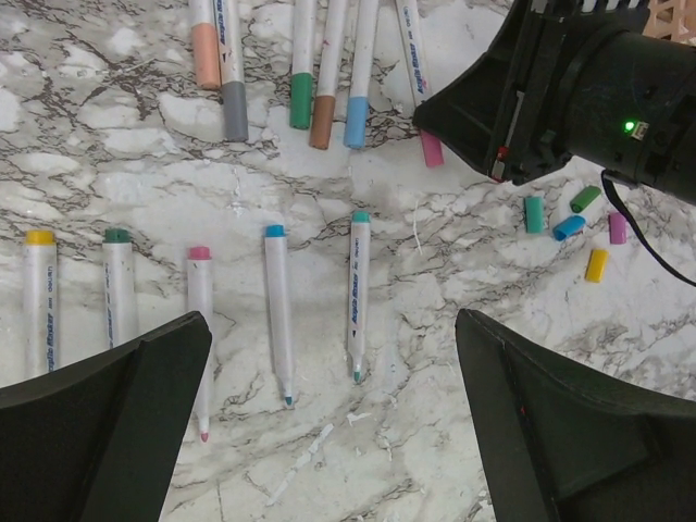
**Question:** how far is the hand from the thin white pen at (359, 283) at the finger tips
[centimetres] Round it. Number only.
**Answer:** 13

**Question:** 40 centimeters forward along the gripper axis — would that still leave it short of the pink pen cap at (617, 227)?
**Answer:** no

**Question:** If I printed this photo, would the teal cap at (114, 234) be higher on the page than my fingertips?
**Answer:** yes

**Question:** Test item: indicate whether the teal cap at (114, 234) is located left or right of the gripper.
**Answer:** left

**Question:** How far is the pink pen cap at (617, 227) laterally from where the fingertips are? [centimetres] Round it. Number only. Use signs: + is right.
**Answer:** 27

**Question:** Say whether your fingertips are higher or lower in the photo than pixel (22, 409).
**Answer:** higher

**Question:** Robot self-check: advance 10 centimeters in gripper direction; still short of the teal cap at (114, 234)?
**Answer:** no

